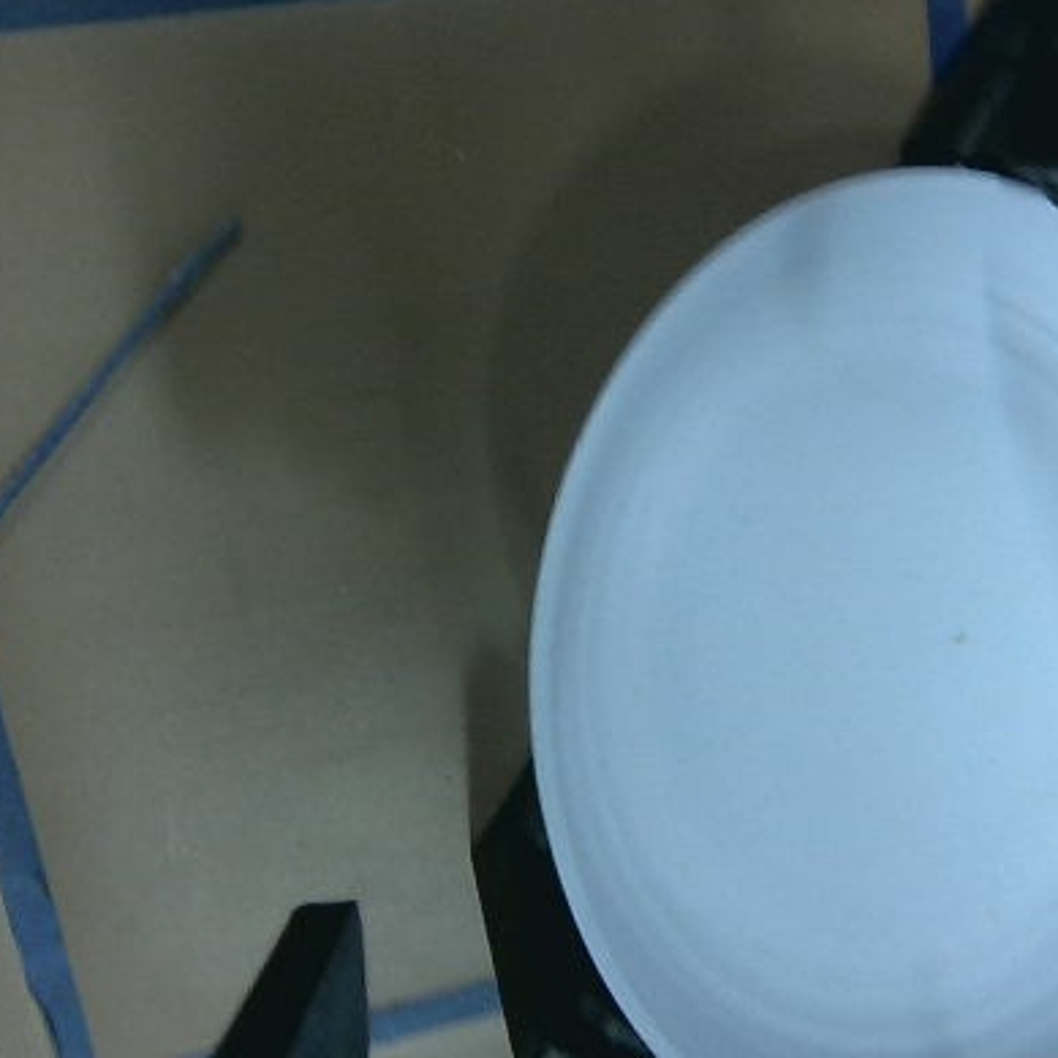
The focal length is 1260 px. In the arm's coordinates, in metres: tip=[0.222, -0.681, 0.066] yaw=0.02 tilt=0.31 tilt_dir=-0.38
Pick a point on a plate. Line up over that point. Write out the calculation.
Plate: pixel (926, 626)
Where the gripper would land: (583, 684)
Error right in the image ≈ 0.075 m
Error up in the image ≈ 0.001 m
Image right, in the arm's axes = (cos(yaw), sin(yaw)) = (cos(0.02), sin(0.02)) = (1.000, 0.020)
Image up, in the arm's axes = (-sin(yaw), cos(yaw)) = (-0.020, 1.000)
Move = error right × image right + error up × image up = 0.075 × (1.000, 0.020) + 0.001 × (-0.020, 1.000) = (0.075, 0.003) m
Target = tip + move = (0.222, -0.681) + (0.075, 0.003) = (0.297, -0.678) m
Length of the move = √(0.075² + 0.003²) = 0.075 m
Lined up already (within 0.02 m)? 0.075 ≥ 0.02, so no
